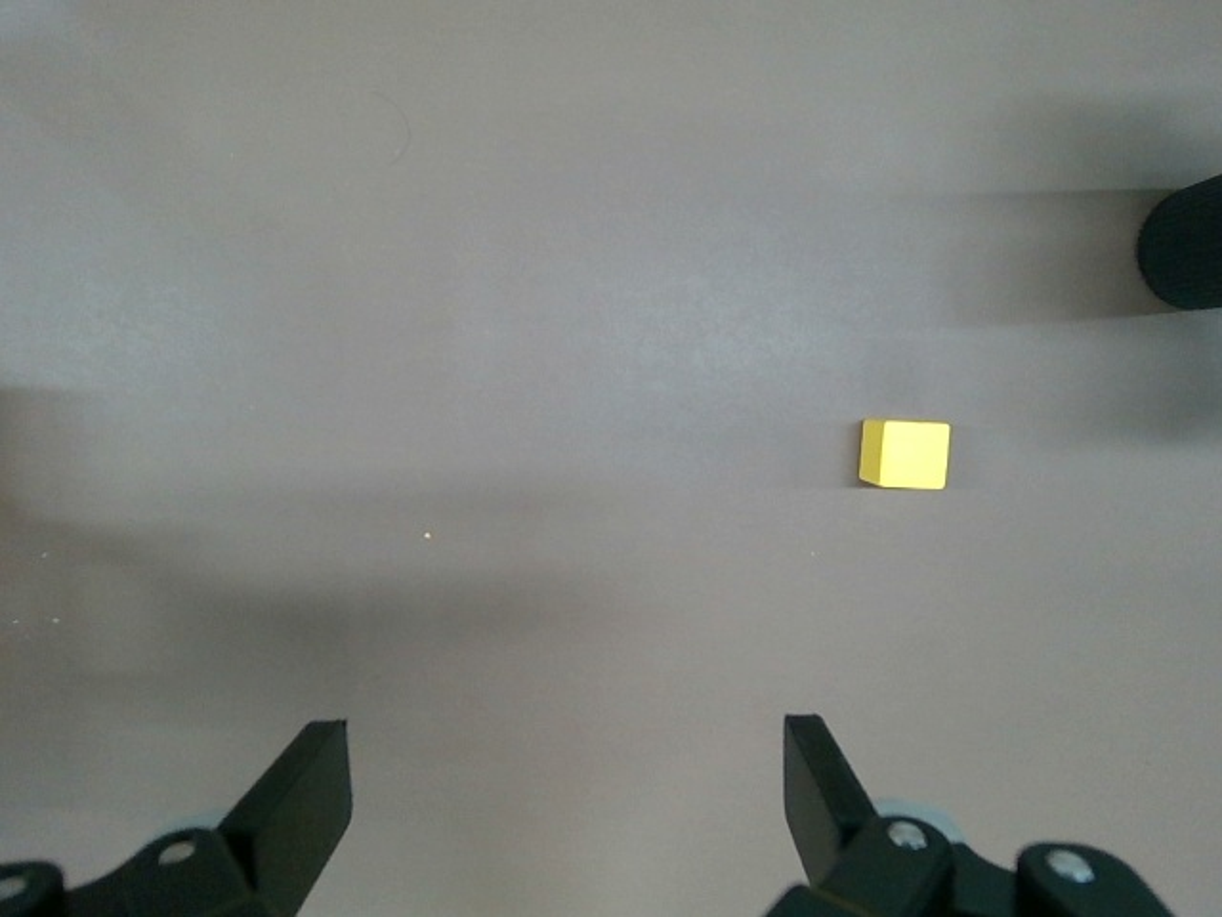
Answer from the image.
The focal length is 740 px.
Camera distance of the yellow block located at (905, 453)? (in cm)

Roughly 54.8 centimetres.

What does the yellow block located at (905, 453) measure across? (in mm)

Roughly 61 millimetres.

